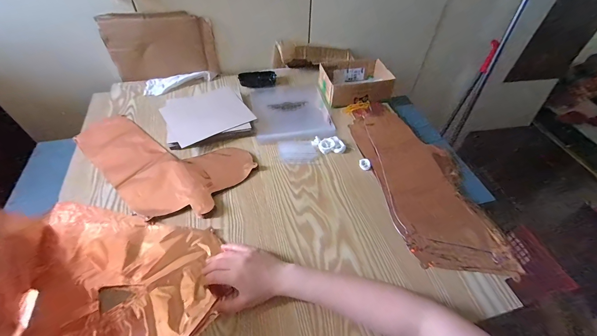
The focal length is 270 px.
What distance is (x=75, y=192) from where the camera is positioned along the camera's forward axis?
1.845 ft

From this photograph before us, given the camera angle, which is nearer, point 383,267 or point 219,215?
point 383,267

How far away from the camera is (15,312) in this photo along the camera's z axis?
0.375 metres

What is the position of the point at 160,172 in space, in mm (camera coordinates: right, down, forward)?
(-298, 10, 588)

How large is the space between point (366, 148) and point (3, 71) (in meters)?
1.061

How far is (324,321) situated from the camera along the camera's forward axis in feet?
1.363

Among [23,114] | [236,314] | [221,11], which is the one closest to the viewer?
[236,314]

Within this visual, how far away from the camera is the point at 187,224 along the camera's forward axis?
508 millimetres

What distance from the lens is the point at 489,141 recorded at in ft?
3.165

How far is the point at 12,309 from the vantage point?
37.2 cm

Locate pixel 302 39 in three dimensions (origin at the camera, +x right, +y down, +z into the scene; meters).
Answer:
(0.012, -0.407, 0.867)

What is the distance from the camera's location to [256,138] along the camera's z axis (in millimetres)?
672

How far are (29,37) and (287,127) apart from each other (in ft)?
2.728

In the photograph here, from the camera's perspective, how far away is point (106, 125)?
2.221 ft

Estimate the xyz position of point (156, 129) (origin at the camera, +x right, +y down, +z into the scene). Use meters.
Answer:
(-0.355, -0.096, 0.682)

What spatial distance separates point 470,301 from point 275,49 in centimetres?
81.3

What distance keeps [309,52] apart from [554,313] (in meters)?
0.940

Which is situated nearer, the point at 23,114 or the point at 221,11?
the point at 221,11

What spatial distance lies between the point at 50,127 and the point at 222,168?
0.756 meters

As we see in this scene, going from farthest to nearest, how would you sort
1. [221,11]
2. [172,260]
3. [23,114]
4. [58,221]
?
1. [23,114]
2. [221,11]
3. [58,221]
4. [172,260]

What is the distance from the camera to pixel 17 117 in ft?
2.791

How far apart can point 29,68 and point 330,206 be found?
1011 mm

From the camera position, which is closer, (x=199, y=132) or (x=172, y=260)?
(x=172, y=260)
